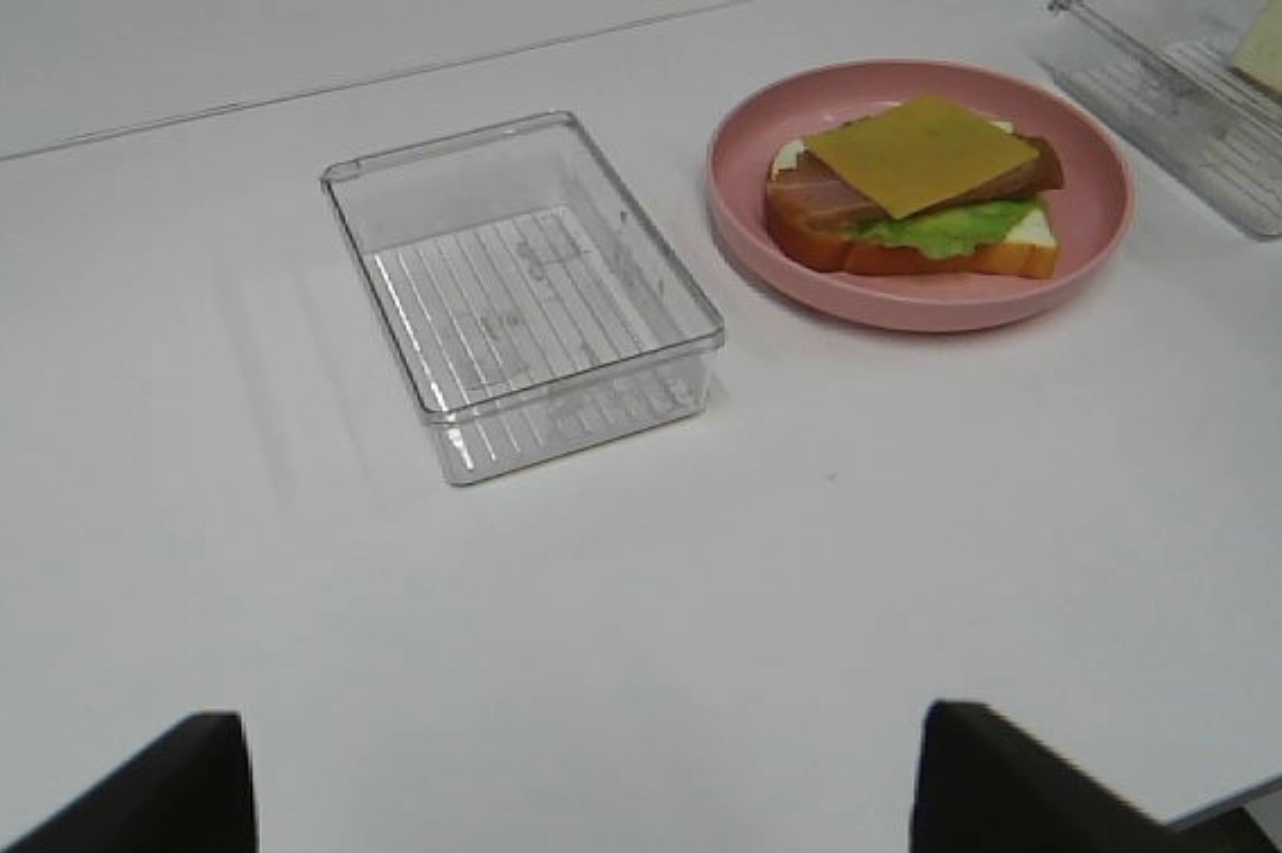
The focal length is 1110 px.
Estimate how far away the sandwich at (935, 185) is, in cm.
54.2
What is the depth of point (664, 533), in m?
0.456
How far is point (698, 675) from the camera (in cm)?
41.1
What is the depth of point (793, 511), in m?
0.462
